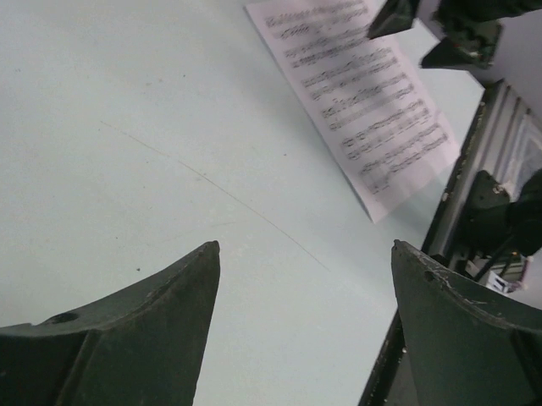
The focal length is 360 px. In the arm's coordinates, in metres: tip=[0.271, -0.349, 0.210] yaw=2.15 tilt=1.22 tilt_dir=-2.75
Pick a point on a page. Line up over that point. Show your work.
Page: at (375, 114)
Spot straight below the gripper: (207, 284)
Gap right in the picture ≈ 0.196 m
Gap up in the picture ≈ 0.222 m
Picture right, in the arm's axes = (cos(yaw), sin(yaw)) = (cos(2.15), sin(2.15)) = (-0.547, 0.837)
Picture up, in the arm's axes = (-sin(yaw), cos(yaw)) = (-0.837, -0.547)
Move = gap right × picture right + gap up × picture up = 0.196 × (-0.547, 0.837) + 0.222 × (-0.837, -0.547) = (-0.293, 0.043) m
Goal = tip + move = (0.271, -0.349) + (-0.293, 0.043) = (-0.022, -0.306) m
Length of the move = √((-0.293)² + 0.043²) = 0.296 m
Lined up already (within 0.02 m)? 0.296 ≥ 0.02, so no
